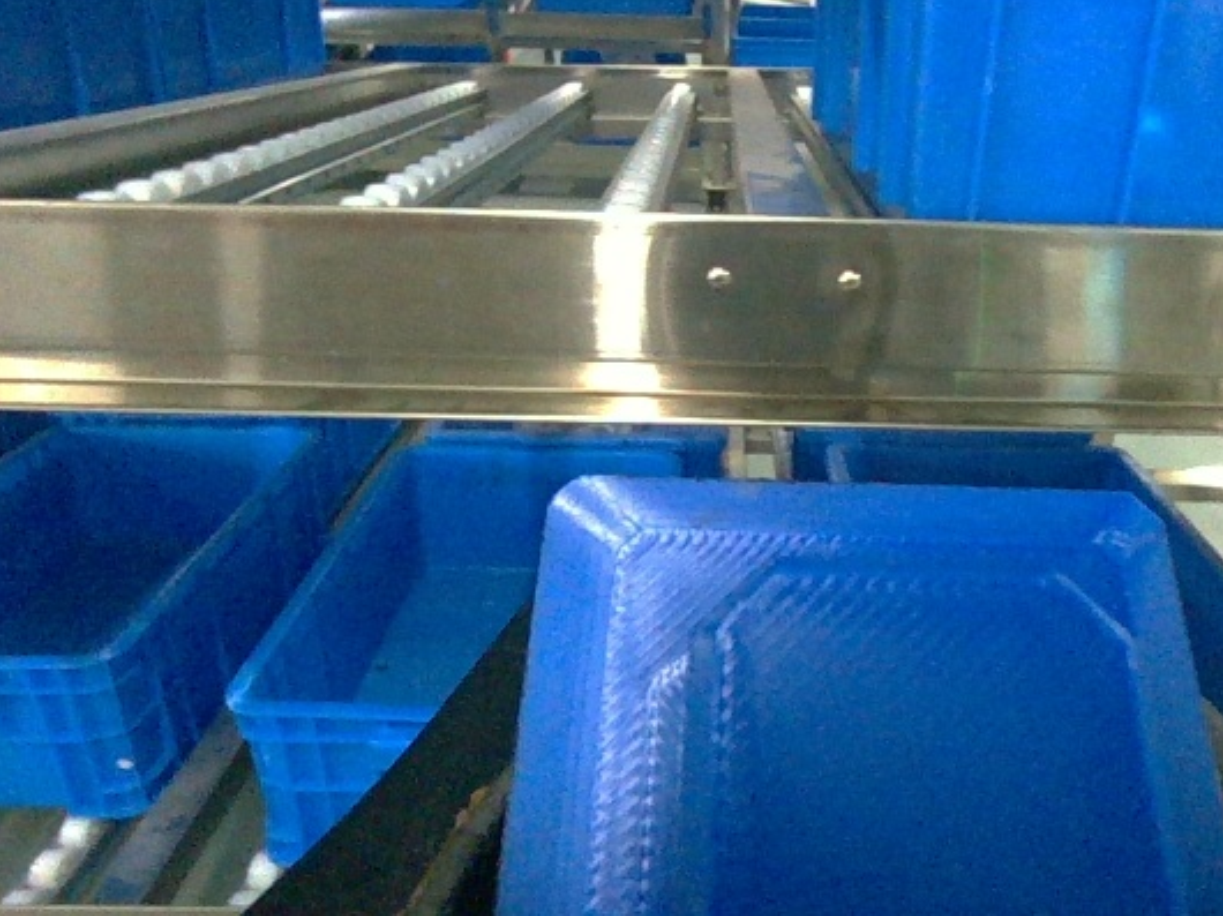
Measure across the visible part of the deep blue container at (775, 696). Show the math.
Physical span ≈ 4.6 cm
Edge pixels: (524, 696), (1196, 696)
Span in pixels = 1196 − 524 = 672 px
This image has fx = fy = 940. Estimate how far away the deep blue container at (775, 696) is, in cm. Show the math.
Distance = focal length × physical span / span in pixels = 940 × 4.6 / 672 = 6.4 cm
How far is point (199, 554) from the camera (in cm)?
83.6
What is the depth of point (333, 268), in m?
0.402
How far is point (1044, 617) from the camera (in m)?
0.064
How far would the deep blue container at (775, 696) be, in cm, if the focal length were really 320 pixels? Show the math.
Distance = focal length × physical span / span in pixels = 320 × 4.6 / 672 = 2.2 cm
